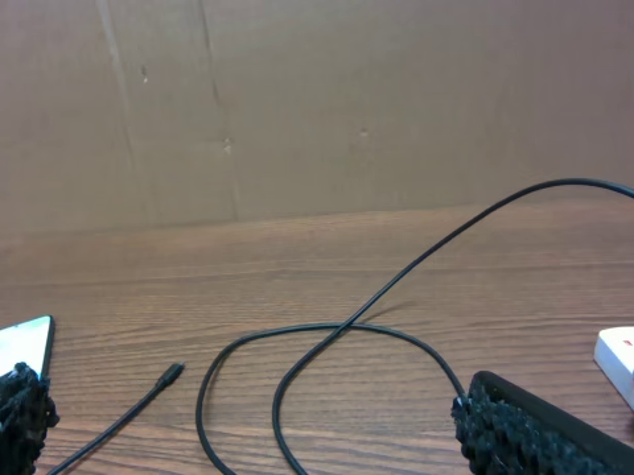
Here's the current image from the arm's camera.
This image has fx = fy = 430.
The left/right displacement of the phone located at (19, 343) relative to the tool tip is 9.7 in to the left.
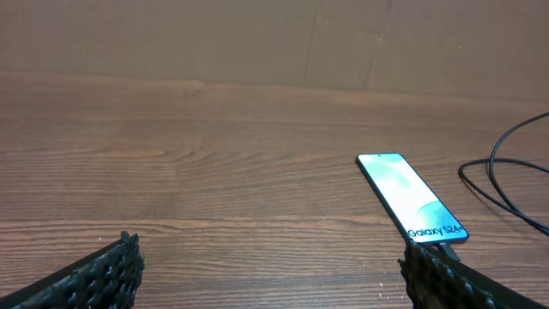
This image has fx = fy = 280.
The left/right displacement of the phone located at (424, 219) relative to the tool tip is 6.9 in to the right.
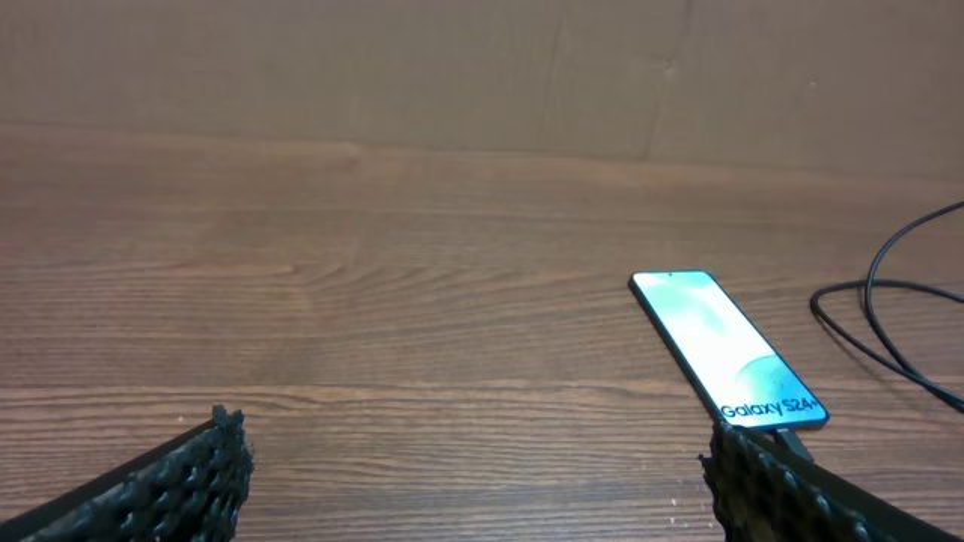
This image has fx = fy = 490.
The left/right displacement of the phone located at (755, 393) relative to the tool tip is 7.0 in to the right.
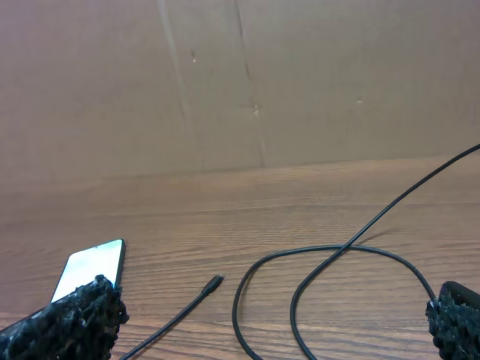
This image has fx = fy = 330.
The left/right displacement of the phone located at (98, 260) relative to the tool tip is 9.7 in to the left.
